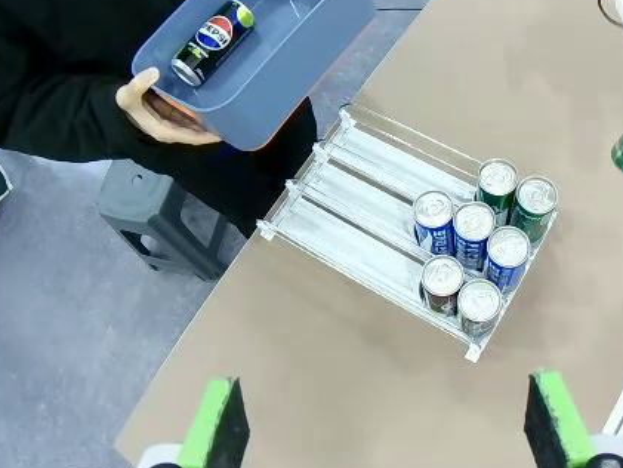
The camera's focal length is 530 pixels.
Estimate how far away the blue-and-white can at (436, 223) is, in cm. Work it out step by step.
Real size ≈ 4.5 cm
Endpoints: (415, 224), (452, 223)
Size in pixels = sqrt((452 - 415)^2 + (224 - 223)^2) = 37 px
Distance = focal length * real size / size in pixels = 530 * 4.5 / 37 = 64.5 cm
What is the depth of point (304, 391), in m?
0.716
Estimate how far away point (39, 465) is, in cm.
152.5
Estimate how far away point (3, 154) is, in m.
2.140
